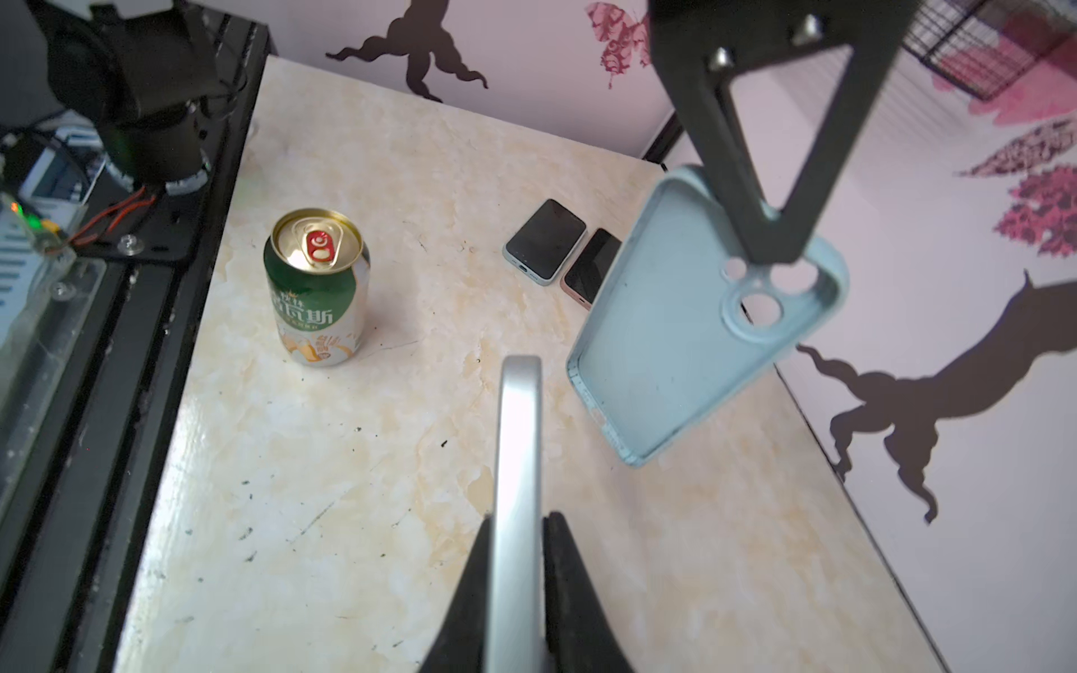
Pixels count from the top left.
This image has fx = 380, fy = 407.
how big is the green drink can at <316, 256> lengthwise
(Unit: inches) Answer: 4.6 inches end to end.
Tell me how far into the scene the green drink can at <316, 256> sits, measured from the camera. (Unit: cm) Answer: About 24.5 centimetres.
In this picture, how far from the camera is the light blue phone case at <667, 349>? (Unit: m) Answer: That's 0.184 metres.
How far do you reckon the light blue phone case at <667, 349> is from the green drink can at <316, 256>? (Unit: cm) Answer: 22.1 centimetres
